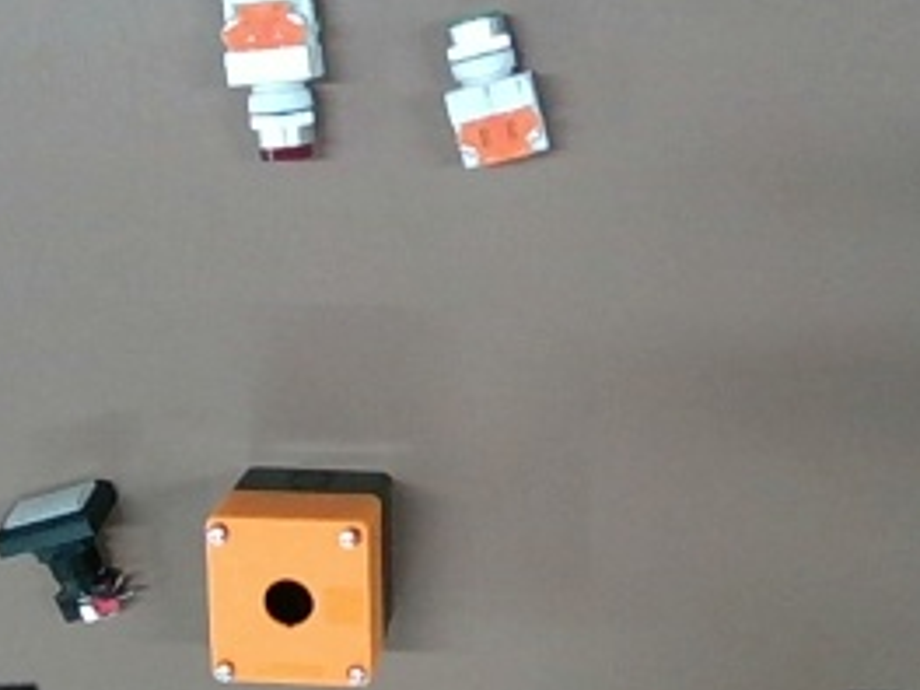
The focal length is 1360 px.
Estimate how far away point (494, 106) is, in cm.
57.6
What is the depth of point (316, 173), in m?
0.614
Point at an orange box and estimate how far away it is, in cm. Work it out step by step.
Pixel: (295, 537)
Edge pixels: (297, 471), (297, 684)
Size in pixels = 684 − 471 = 213 px
True size ≈ 9.4 cm
Distance from the camera = focal length × true size / size in pixels = 1360 × 9.4 / 213 = 60.0 cm
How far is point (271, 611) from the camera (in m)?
0.593
